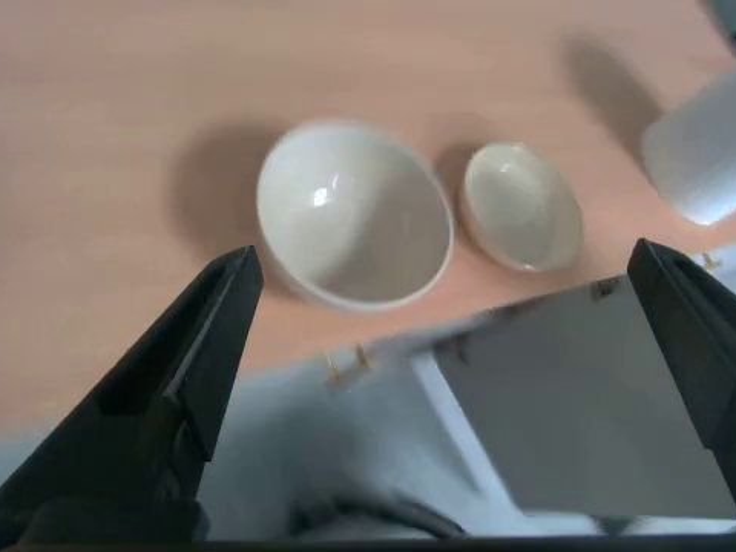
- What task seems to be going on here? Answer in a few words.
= Reaching for tableware
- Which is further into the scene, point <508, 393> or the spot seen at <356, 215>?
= point <508, 393>
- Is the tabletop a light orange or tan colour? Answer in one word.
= Yes
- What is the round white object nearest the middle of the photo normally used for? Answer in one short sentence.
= It is normally used for holding food.
